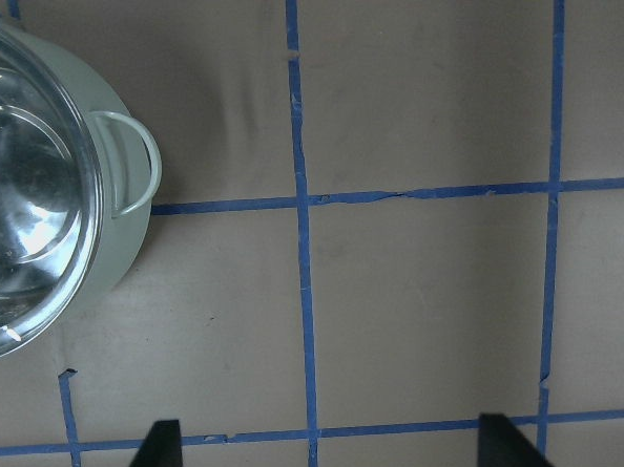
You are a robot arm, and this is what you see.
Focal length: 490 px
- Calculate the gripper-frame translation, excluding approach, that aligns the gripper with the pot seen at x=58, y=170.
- 20.6 cm to the left and 9.8 cm up.
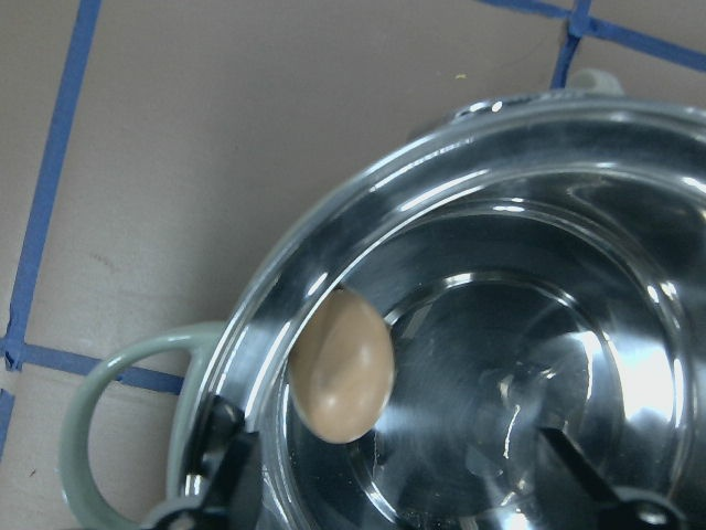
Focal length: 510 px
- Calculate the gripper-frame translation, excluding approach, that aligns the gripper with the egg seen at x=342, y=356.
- 1.8 cm to the left and 1.9 cm up.
